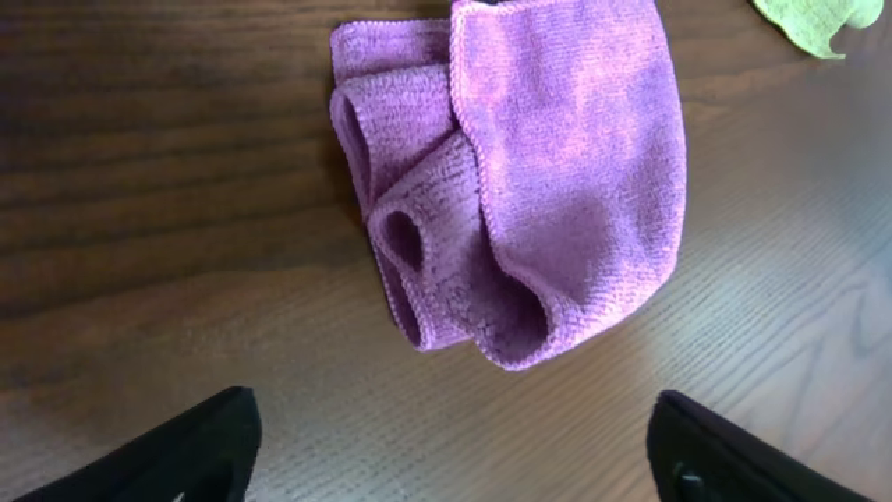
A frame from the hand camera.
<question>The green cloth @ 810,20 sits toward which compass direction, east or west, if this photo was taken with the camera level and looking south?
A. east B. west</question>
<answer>B. west</answer>
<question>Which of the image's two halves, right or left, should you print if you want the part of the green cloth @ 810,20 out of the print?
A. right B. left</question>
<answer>B. left</answer>
